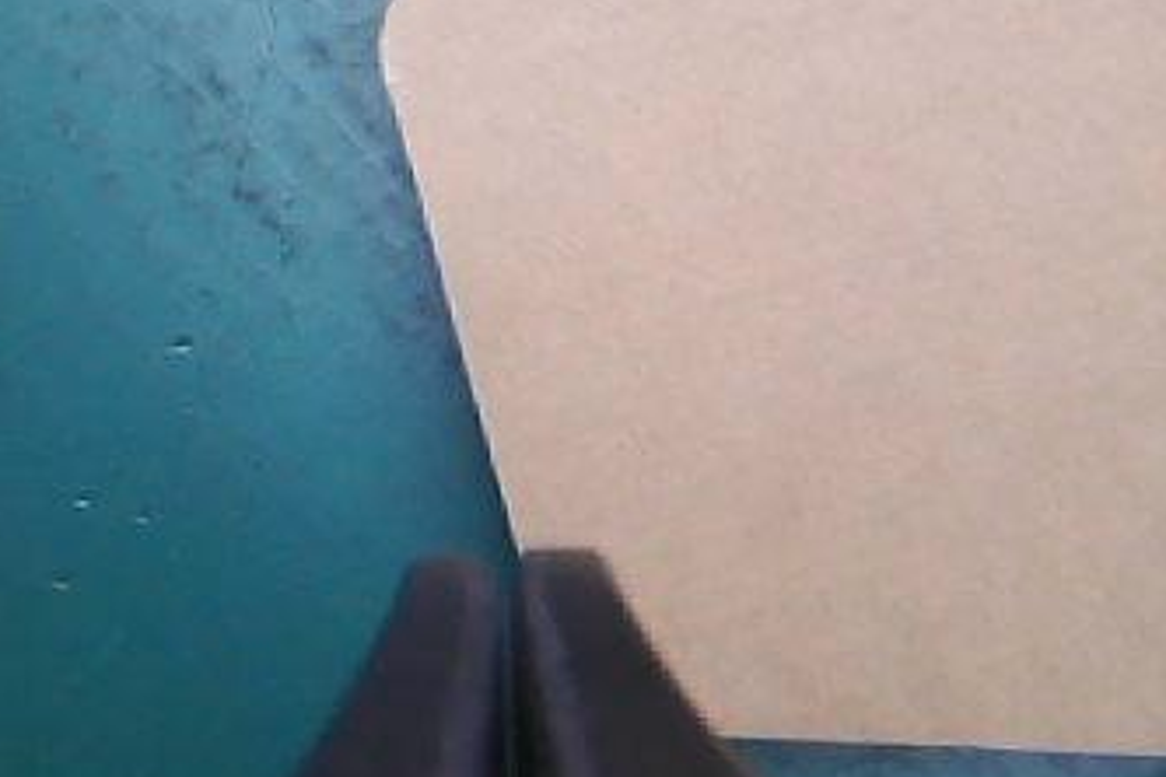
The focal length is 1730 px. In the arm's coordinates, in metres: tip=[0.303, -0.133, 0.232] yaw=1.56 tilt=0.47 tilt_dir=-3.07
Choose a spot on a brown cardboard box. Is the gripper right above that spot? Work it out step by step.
Brown cardboard box: at (1017, 159)
Where the gripper would land: (540, 526)
Offset right in the image ≈ 0.077 m
Offset up in the image ≈ 0.056 m
Image right, in the arm's axes = (cos(yaw), sin(yaw)) = (cos(1.56), sin(1.56)) = (0.011, 1.000)
Image up, in the arm's axes = (-sin(yaw), cos(yaw)) = (-1.000, 0.011)
Move = offset right × image right + offset up × image up = 0.077 × (0.011, 1.000) + 0.056 × (-1.000, 0.011) = (-0.055, 0.078) m
New position = tip + move = (0.303, -0.133) + (-0.055, 0.078) = (0.248, -0.055) m
Length of the move = √((-0.055)² + 0.078²) = 0.095 m
Lined up (within 0.02 m)? 0.095 ≥ 0.02, so no
